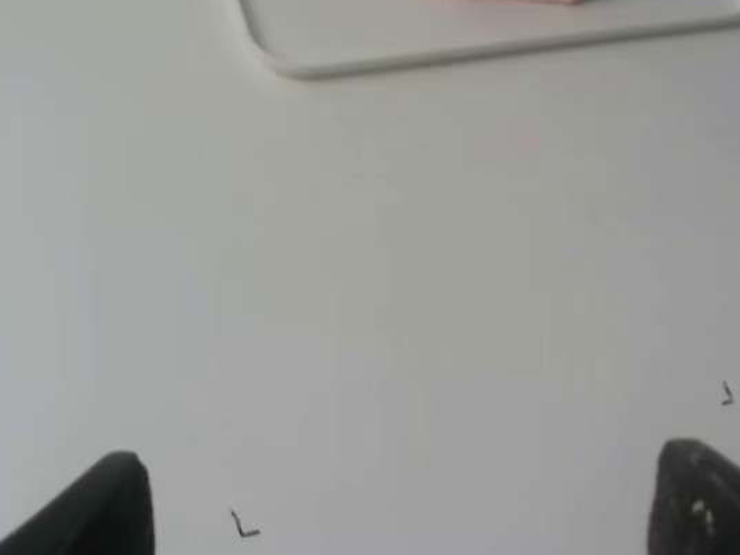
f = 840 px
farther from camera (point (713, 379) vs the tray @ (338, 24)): The tray @ (338, 24).
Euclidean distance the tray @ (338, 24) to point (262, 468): 317 mm.
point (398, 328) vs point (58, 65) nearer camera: Point (398, 328).
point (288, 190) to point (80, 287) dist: 125 mm.
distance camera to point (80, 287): 417 mm.
